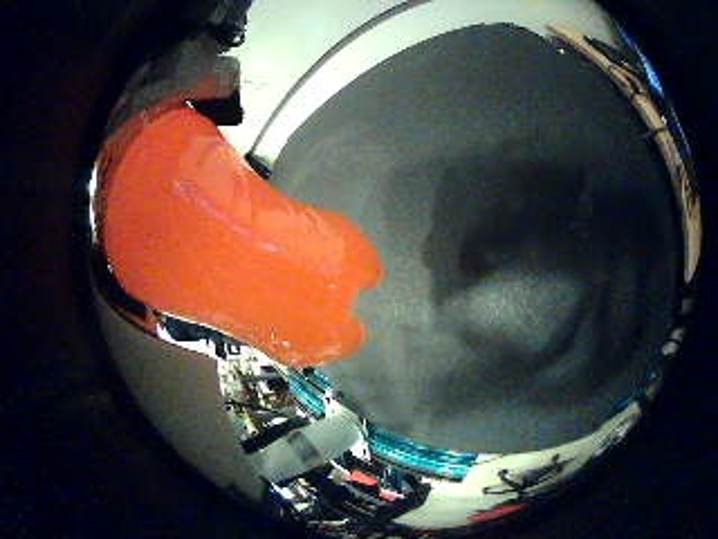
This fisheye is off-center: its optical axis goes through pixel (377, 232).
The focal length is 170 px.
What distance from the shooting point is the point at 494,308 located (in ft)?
0.43

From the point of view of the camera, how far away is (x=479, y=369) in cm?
11.9

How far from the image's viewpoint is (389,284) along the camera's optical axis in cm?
19.9

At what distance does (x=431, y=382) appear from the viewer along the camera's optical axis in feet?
0.45

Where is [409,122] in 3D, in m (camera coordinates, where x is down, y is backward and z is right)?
(-0.182, -0.261, 0.030)

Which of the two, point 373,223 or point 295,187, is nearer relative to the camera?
point 373,223

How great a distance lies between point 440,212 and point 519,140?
0.13 meters

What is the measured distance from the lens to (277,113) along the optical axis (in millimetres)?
637

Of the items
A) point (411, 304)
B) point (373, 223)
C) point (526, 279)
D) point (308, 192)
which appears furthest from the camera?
point (308, 192)

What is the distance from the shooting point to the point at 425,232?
0.19 metres

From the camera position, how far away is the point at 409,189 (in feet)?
0.73

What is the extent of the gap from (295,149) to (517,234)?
2.473 feet

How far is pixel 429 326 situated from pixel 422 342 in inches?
0.76

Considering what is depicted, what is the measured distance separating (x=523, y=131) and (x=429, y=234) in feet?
0.57

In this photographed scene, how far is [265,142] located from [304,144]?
55.6cm

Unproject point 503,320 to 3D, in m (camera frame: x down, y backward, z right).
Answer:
(0.081, -0.124, 0.100)

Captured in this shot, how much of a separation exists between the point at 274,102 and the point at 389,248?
35.06 inches

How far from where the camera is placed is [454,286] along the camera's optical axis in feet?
0.52

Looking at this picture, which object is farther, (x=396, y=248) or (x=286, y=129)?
(x=286, y=129)

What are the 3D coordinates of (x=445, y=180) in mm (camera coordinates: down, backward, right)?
(-58, -196, 64)

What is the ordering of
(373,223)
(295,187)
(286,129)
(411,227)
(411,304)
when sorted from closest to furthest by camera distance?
(411,304) < (411,227) < (373,223) < (295,187) < (286,129)

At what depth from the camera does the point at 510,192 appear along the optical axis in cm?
15.1

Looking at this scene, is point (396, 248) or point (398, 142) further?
point (398, 142)
